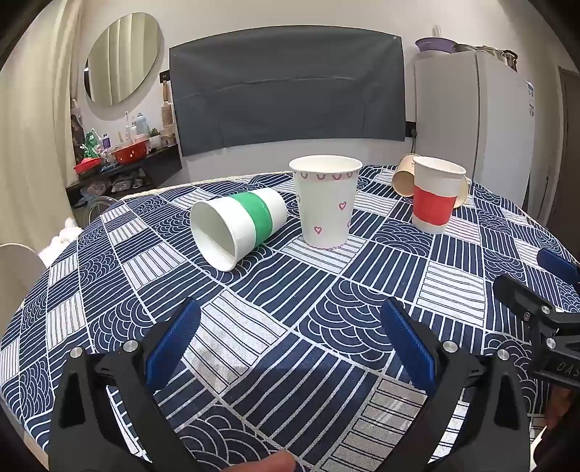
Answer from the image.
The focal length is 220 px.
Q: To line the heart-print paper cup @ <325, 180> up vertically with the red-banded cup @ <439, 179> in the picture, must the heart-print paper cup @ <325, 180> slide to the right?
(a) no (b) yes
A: (b)
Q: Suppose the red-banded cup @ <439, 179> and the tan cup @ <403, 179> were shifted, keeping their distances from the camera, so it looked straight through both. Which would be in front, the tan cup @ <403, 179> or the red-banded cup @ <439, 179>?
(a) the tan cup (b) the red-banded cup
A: (b)
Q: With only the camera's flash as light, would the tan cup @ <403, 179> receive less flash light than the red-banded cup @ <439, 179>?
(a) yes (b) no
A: (a)
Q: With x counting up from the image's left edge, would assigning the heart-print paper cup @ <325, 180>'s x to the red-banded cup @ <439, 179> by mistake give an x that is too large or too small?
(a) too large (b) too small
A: (b)
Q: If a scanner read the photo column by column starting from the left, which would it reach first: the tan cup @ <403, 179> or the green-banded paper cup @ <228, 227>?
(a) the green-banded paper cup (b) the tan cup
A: (a)
